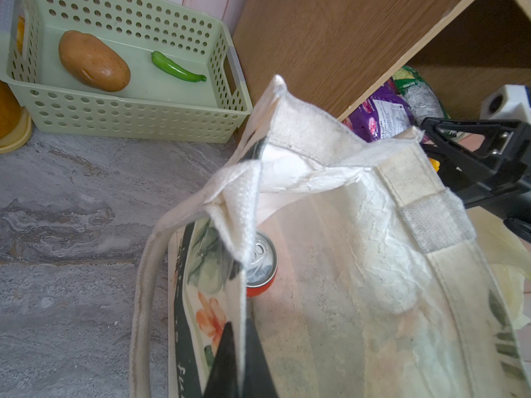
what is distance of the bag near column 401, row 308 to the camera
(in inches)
The depth is 6.8 in.

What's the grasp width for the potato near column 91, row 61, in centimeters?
Roughly 6.0 cm.

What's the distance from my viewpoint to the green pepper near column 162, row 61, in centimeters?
It's 39.0 cm away.

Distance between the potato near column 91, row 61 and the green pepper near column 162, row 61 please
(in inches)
Roughly 4.8 in in a straight line.

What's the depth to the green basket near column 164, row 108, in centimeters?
Approximately 29.4 cm.

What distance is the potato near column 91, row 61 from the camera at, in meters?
0.303 m.

